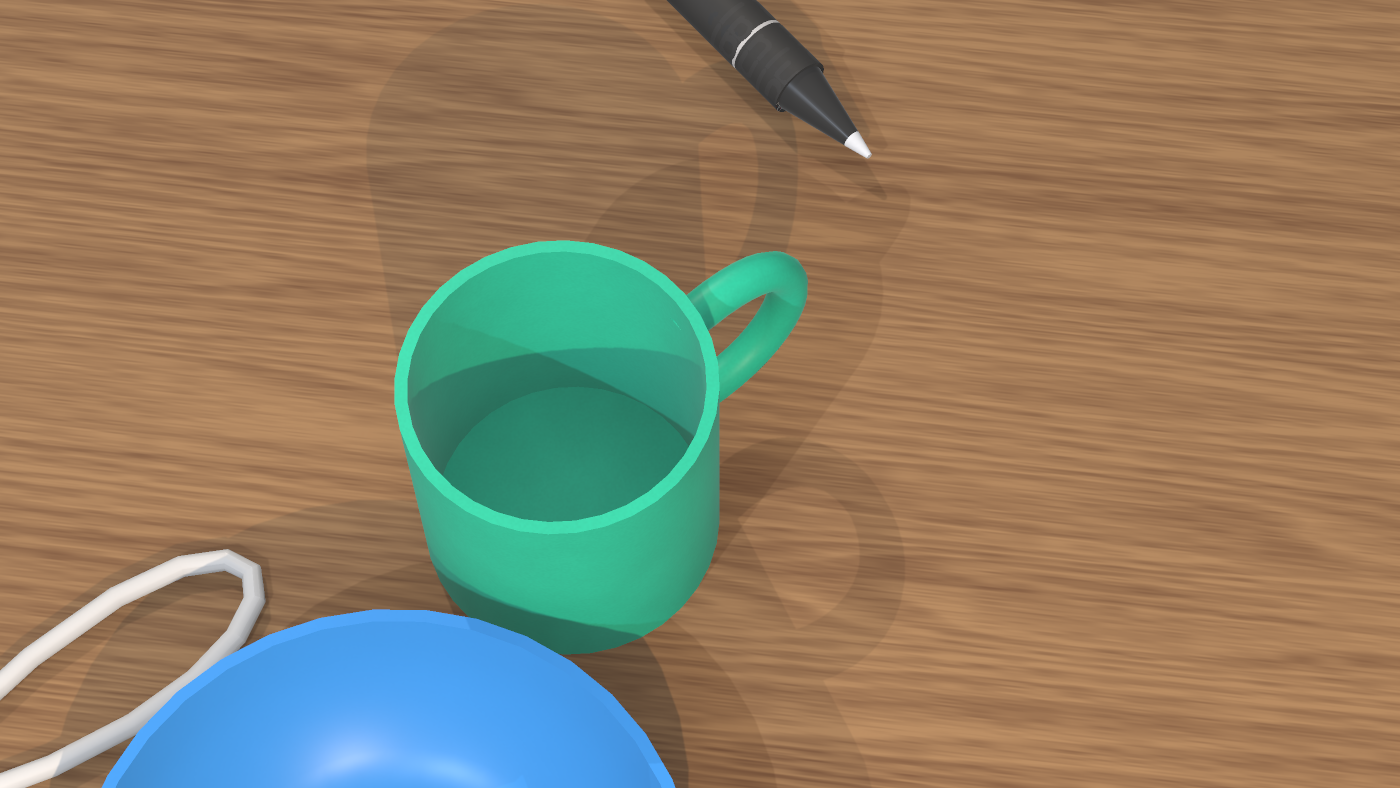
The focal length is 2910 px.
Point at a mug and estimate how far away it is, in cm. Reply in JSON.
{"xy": [578, 432], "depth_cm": 74.6}
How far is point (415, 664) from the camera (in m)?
0.696
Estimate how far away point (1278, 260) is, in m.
0.770
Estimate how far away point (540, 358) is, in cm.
73.4
